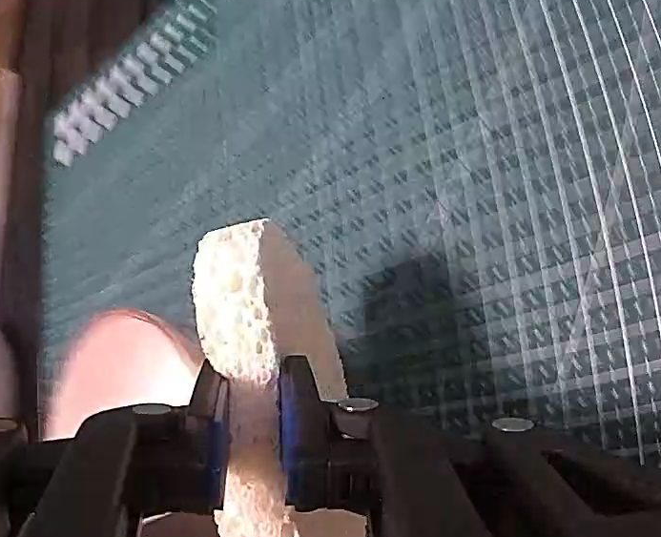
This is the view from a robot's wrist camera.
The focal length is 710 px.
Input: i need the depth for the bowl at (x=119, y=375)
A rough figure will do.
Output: 0.22m.
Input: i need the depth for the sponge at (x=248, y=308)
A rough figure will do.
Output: 0.13m.
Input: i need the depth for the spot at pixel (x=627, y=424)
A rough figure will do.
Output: 0.16m.
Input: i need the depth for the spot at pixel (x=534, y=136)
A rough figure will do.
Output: 0.19m.
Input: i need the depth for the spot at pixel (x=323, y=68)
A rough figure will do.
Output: 0.26m.
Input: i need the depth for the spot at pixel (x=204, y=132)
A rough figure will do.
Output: 0.31m.
